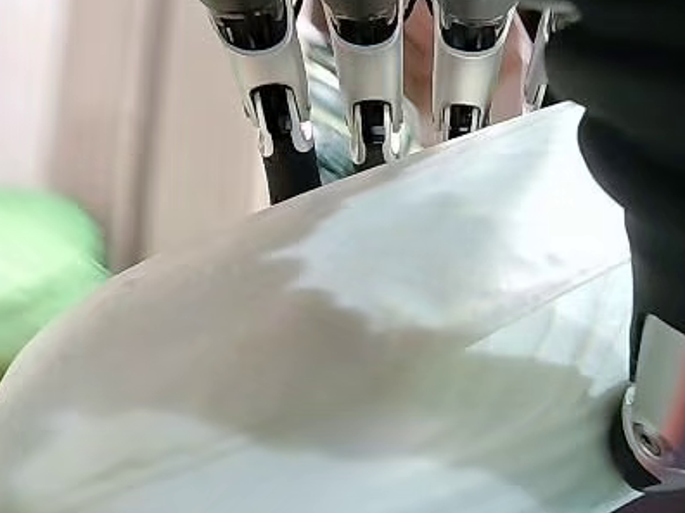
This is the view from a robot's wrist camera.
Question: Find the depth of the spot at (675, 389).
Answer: 0.074 m

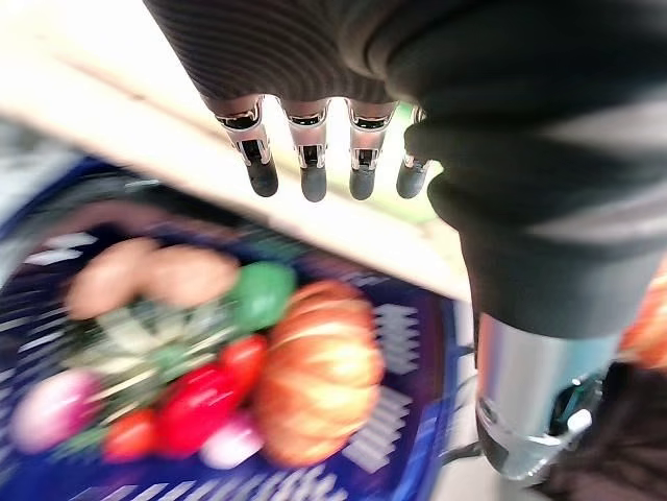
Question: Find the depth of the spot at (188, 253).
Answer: 0.354 m

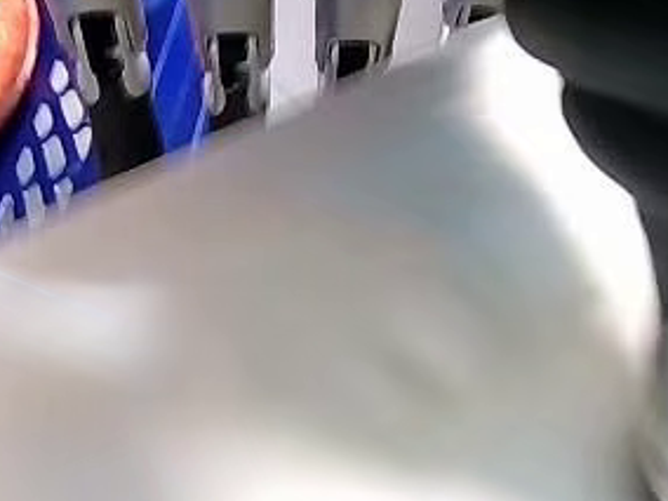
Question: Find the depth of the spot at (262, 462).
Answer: 0.112 m

